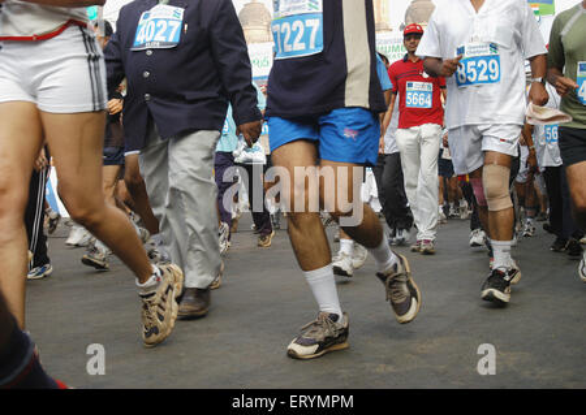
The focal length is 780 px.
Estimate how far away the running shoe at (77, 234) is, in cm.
882.8
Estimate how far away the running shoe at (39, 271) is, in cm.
614.8
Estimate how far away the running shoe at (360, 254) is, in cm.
595.3
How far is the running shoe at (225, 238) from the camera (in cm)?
776.2
